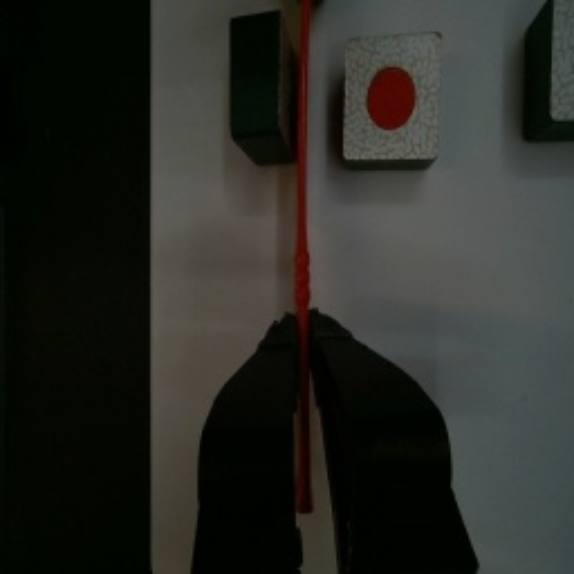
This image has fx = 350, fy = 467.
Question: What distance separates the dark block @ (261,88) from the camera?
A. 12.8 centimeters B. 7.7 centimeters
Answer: A. 12.8 centimeters

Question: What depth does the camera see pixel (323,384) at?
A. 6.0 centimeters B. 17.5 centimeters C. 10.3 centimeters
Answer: C. 10.3 centimeters

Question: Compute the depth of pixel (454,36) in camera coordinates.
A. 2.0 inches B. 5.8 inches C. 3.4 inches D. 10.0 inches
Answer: B. 5.8 inches

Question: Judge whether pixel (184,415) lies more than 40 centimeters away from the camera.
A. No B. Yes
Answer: A. No

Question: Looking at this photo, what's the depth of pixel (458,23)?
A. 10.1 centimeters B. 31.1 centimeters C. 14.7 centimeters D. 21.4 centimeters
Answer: C. 14.7 centimeters

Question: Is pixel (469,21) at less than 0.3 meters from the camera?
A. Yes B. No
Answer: A. Yes

